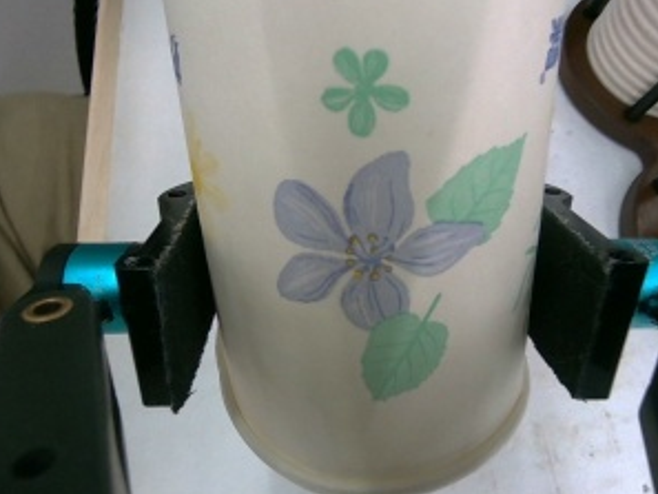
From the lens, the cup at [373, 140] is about 6.3 centimetres away.
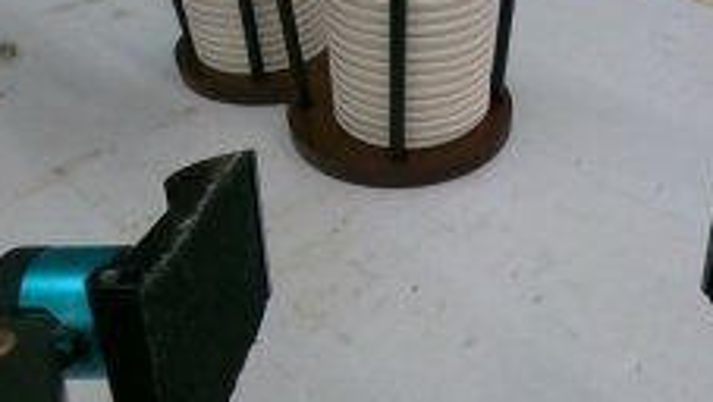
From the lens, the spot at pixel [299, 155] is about 32.1 centimetres away.
